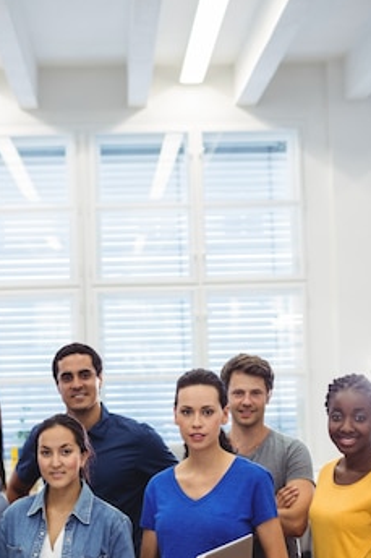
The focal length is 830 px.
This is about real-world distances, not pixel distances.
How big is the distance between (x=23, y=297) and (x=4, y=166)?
1.23 metres

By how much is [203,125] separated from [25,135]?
63.2 inches

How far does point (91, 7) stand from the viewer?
247 inches

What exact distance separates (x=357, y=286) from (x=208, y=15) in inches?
111

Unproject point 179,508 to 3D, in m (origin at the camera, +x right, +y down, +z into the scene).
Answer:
(-0.02, 0.62, 2.20)

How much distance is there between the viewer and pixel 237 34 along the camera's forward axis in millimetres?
6873

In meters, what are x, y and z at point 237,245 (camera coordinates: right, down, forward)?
(0.47, -0.30, 7.67)

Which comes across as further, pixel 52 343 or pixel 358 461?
pixel 52 343

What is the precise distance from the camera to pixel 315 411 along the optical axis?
7.43 metres

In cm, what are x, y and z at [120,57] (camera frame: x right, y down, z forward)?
(-57, -193, 733)

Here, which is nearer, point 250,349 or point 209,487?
point 209,487

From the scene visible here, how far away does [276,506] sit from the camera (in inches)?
88.2

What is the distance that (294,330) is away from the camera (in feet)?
24.9

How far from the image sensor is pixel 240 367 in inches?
106

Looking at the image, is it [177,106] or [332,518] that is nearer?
[332,518]

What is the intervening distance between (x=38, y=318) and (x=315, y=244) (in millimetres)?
2596

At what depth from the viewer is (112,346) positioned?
7512 millimetres

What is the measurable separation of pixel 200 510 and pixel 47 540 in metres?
0.44

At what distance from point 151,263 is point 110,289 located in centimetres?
44

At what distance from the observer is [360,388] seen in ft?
7.68

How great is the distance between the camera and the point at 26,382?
7353 millimetres
